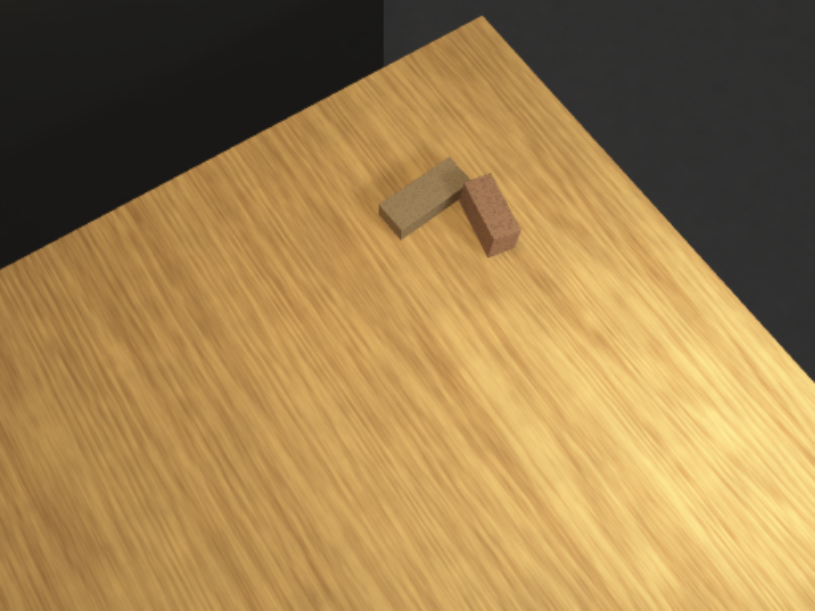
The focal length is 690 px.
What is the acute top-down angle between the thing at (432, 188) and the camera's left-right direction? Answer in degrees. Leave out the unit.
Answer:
39
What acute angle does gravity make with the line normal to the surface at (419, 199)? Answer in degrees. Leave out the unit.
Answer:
0
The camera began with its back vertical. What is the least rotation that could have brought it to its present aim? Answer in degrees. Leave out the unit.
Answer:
69
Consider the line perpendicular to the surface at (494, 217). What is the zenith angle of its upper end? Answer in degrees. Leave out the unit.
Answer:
1
